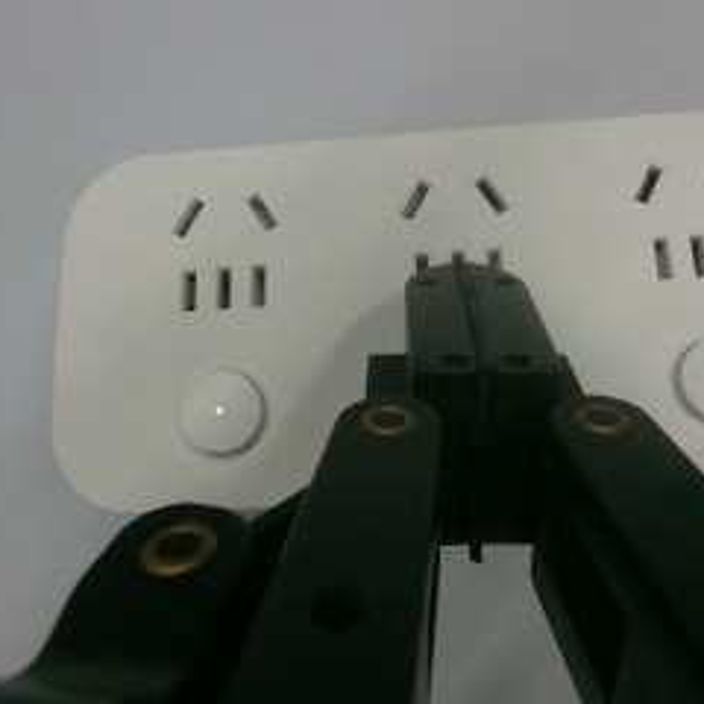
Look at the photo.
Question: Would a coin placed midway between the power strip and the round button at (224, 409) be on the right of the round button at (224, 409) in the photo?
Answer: yes

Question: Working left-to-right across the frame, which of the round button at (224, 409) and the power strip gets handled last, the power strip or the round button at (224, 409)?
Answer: the power strip

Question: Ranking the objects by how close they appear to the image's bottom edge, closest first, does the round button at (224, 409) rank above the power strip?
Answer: yes

